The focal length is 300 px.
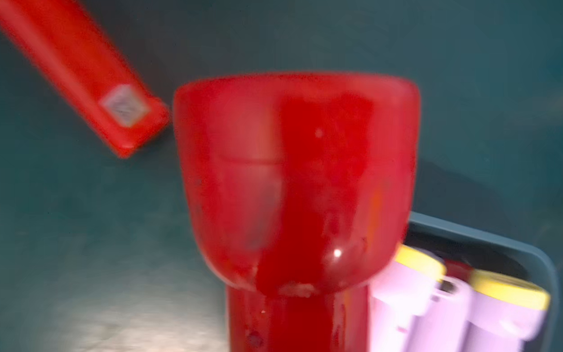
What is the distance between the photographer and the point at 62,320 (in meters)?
0.186

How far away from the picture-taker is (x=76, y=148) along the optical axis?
19.0 centimetres

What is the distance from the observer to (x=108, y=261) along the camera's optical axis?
19.3cm

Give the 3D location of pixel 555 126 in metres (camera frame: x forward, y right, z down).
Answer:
(0.302, 0.280, -0.047)

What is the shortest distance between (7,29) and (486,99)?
33.4cm

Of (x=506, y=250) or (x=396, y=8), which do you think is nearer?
(x=506, y=250)

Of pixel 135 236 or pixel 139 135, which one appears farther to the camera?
pixel 135 236

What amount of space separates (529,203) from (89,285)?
1.290ft

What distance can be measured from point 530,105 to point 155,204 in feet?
1.138

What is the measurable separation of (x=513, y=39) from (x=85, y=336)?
0.410 meters

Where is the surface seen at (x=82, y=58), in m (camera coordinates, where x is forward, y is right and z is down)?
(0.163, -0.097, -0.052)

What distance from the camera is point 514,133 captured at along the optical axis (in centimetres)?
28.7

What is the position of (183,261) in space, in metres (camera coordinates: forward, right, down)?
(0.205, -0.067, 0.056)

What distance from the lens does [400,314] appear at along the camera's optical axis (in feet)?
0.538

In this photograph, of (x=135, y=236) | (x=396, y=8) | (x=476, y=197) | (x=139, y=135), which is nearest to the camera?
(x=139, y=135)

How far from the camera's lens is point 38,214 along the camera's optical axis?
18.4 cm

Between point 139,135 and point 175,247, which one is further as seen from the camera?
point 175,247

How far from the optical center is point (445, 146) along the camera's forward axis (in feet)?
0.870

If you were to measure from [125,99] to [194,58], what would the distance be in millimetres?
57

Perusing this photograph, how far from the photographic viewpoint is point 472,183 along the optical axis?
275 millimetres

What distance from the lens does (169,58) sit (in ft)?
0.669

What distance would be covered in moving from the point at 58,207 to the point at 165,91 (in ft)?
0.300

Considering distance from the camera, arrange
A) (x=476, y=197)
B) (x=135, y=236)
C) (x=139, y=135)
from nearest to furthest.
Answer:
1. (x=139, y=135)
2. (x=135, y=236)
3. (x=476, y=197)
